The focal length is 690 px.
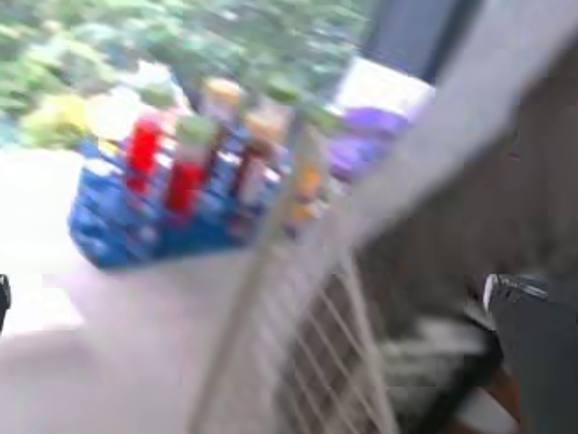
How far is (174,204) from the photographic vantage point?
0.584 m

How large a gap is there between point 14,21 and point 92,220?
46.3 centimetres

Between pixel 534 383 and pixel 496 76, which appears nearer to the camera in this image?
pixel 534 383

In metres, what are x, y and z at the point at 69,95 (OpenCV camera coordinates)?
(-0.313, -0.174, 0.967)

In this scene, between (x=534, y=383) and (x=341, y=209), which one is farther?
(x=341, y=209)

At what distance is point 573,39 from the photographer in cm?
24.0

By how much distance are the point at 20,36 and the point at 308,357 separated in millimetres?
769

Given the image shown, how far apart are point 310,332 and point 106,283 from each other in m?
0.283

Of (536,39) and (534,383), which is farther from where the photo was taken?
(536,39)

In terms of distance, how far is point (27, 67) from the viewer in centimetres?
91.8

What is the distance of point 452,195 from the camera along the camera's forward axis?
0.256 metres

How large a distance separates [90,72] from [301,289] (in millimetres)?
771

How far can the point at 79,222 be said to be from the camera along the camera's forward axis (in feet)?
1.816

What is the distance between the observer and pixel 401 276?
0.860 feet

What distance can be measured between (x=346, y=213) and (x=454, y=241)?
47 mm

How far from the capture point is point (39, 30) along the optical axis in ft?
2.955

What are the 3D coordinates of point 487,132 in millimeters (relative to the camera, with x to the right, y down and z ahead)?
(67, -29, 252)

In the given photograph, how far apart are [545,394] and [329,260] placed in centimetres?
18.9

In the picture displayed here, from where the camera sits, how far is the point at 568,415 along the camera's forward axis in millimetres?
87

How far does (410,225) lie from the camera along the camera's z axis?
0.863ft

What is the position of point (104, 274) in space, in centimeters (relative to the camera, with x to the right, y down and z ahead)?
(-14.5, 4.6, 53.2)
